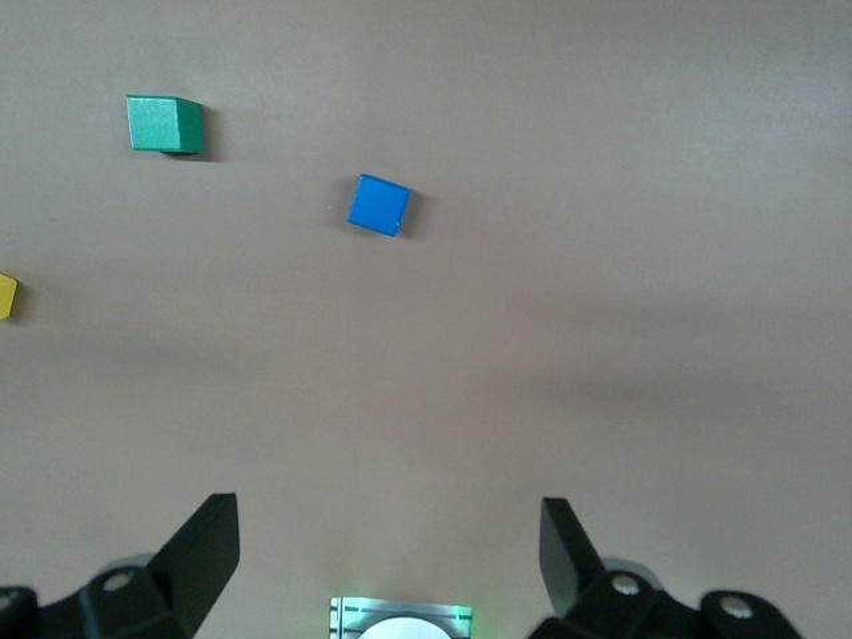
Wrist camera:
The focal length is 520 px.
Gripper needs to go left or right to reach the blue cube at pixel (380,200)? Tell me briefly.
Left for the blue cube at pixel (380,200).
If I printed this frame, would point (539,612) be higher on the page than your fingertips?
No.
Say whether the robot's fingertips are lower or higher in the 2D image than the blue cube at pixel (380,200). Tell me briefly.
In the 2D image, the robot's fingertips appear lower than the blue cube at pixel (380,200).
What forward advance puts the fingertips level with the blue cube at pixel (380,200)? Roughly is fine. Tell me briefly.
Something like 14 inches.
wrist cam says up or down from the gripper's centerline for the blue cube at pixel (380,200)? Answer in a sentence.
The gripper should go up.
